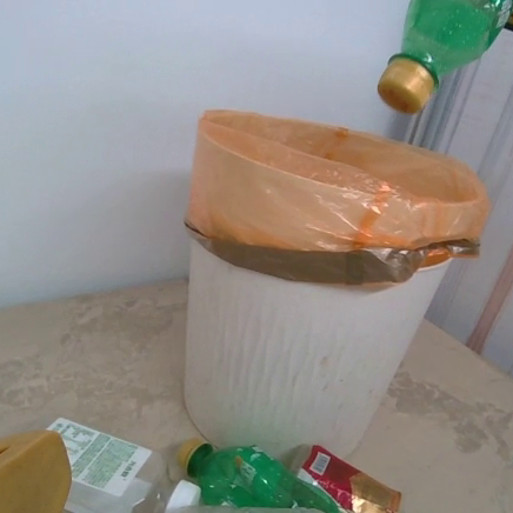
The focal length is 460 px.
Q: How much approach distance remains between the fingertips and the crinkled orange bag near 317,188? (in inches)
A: 9in
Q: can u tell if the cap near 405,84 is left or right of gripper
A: right
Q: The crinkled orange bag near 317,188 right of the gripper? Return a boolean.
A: true
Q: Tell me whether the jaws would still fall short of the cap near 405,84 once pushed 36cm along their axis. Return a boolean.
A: false
